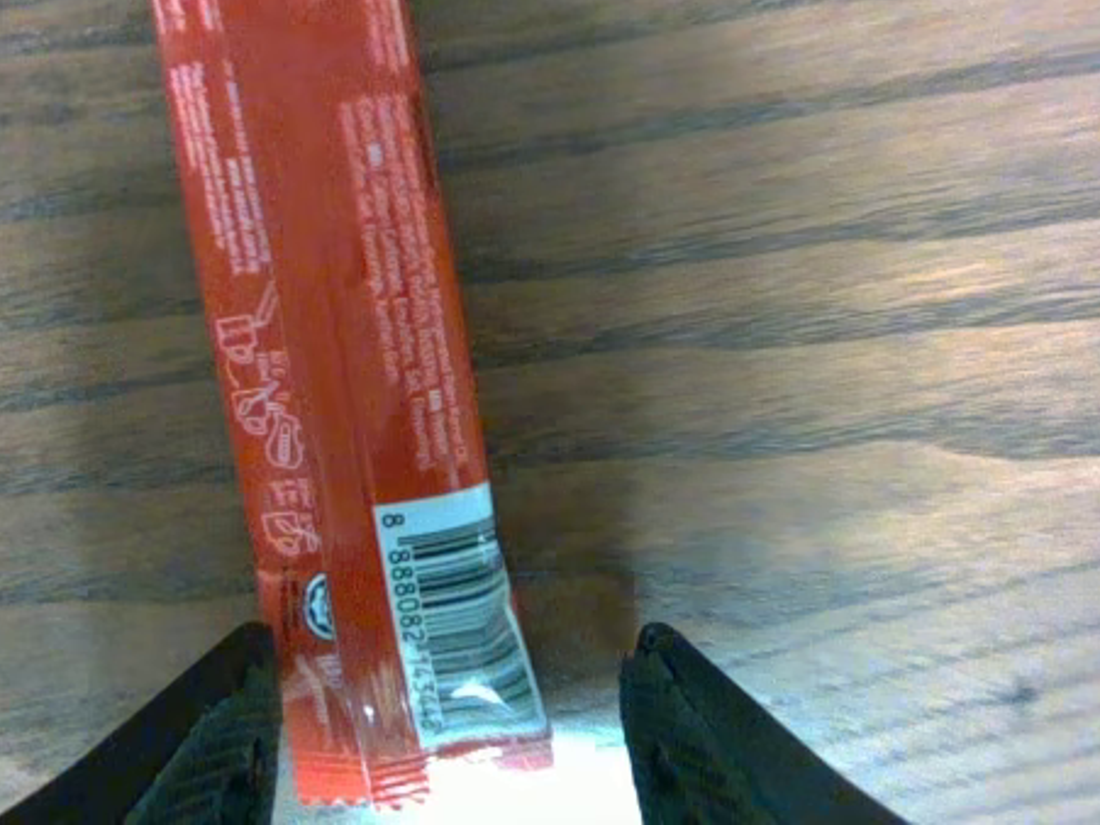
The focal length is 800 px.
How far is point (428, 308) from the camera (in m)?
0.083
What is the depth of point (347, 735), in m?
0.087
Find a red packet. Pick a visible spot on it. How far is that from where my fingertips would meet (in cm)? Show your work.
Where the fingertips would meet: at (439, 667), depth ≈ 9.5 cm
Red packet: at (284, 28), depth ≈ 8.1 cm
Ahead = object depth - fingertip depth = 8.1 - 9.5 = -1.4 cm
Right of the fingertips ≈ -1.6 cm
Down from the fingertips ≈ -7.0 cm
Distance = sqrt(ahead^2 + right^2 + down^2) = sqrt((-1.4)^2 + (-1.6)^2 + (-7.0)^2) = 7.3 cm
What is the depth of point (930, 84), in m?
0.097
